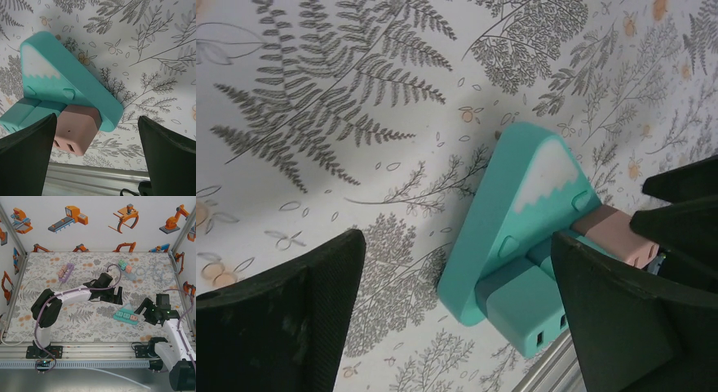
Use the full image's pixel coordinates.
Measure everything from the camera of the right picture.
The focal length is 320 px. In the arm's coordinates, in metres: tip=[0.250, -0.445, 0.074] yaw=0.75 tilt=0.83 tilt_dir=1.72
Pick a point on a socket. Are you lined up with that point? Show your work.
Socket: at (522, 212)
Where the gripper would land if lowered vertically: (405, 209)
Error right in the picture ≈ 0.057 m
Error up in the picture ≈ -0.001 m
Picture right, in the arm's axes = (cos(yaw), sin(yaw)) = (cos(0.75), sin(0.75)) = (0.732, 0.682)
Picture up, in the arm's axes = (-sin(yaw), cos(yaw)) = (-0.682, 0.732)
Move = error right × picture right + error up × picture up = 0.057 × (0.732, 0.682) + (-0.001) × (-0.682, 0.732) = (0.042, 0.038) m
Target = tip + move = (0.250, -0.445) + (0.042, 0.038) = (0.292, -0.407) m
Distance to move = √(0.042² + 0.038²) = 0.057 m
Lined up (within 0.02 m)? 0.057 ≥ 0.02, so no
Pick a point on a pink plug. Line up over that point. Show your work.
Pink plug: at (616, 233)
Where the gripper would land if lowered vertically: (405, 209)
Error right in the picture ≈ 0.123 m
Error up in the picture ≈ -0.020 m
Picture right, in the arm's axes = (cos(yaw), sin(yaw)) = (cos(0.75), sin(0.75)) = (0.732, 0.682)
Picture up, in the arm's axes = (-sin(yaw), cos(yaw)) = (-0.682, 0.732)
Move = error right × picture right + error up × picture up = 0.123 × (0.732, 0.682) + (-0.020) × (-0.682, 0.732) = (0.104, 0.069) m
Target = tip + move = (0.250, -0.445) + (0.104, 0.069) = (0.354, -0.376) m
Distance to move = √(0.104² + 0.069²) = 0.125 m
Already lined up (within 0.02 m)? 0.125 ≥ 0.02, so no
